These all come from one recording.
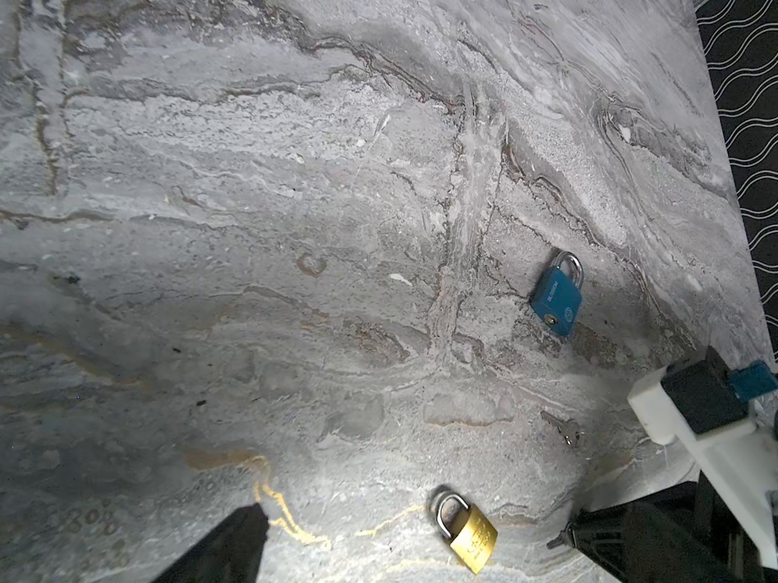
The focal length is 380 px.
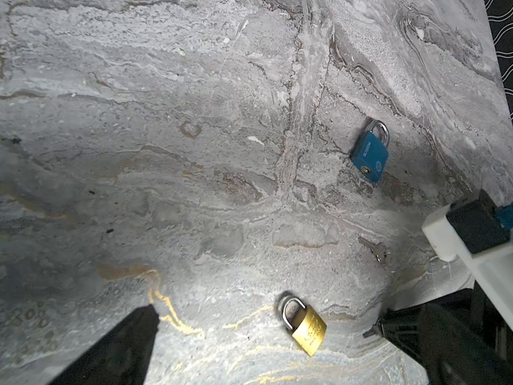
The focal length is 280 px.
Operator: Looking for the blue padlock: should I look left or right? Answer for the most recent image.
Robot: Right
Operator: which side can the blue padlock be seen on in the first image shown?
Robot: Right
